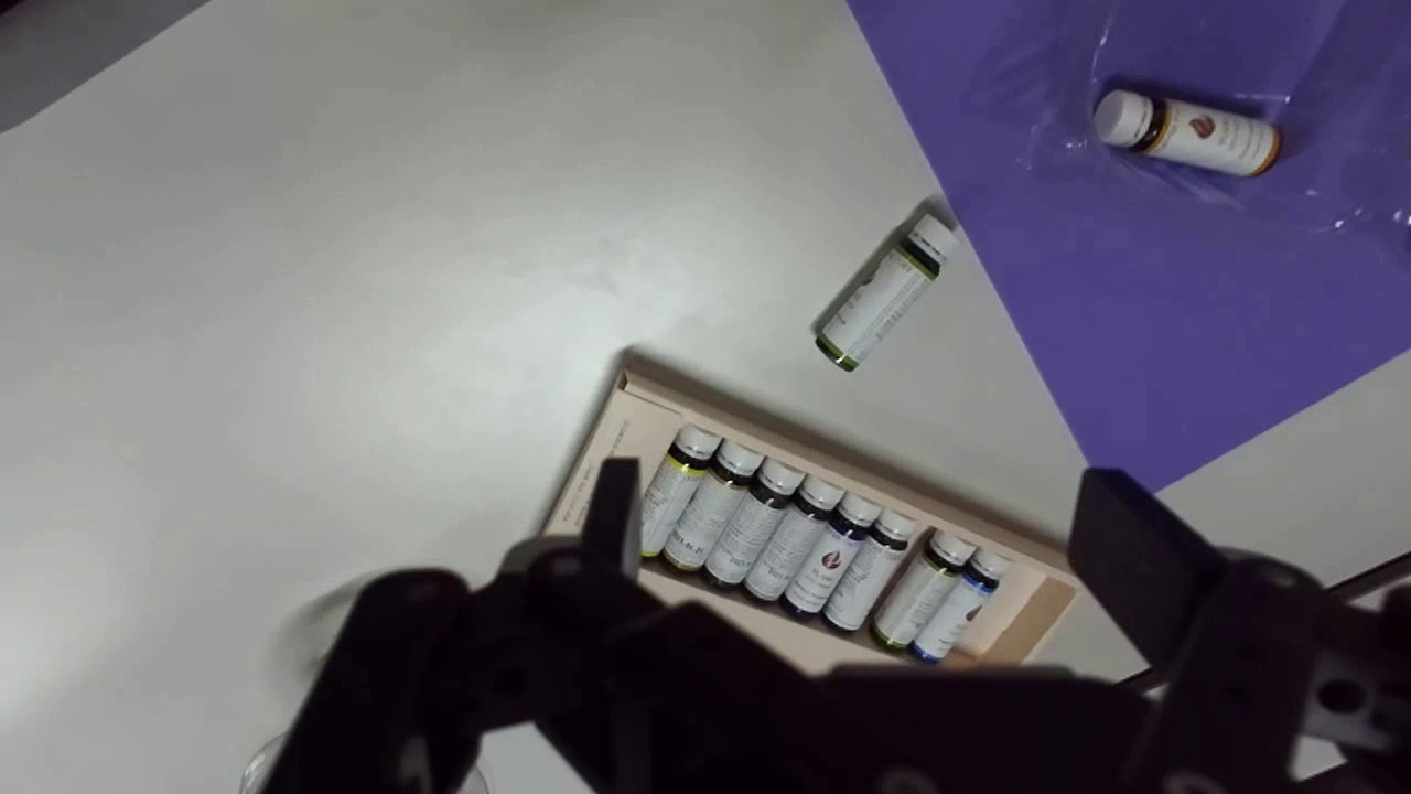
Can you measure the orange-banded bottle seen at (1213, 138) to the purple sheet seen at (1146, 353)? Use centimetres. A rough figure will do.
~11 centimetres
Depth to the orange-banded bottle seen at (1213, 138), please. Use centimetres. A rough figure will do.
Its depth is about 35 centimetres.
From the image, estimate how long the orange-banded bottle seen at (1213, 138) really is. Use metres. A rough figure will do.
0.08 metres.
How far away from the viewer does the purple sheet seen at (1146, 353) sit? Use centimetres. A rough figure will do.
Estimated at 42 centimetres.
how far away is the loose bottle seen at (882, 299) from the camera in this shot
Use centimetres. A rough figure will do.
Somewhere near 37 centimetres.
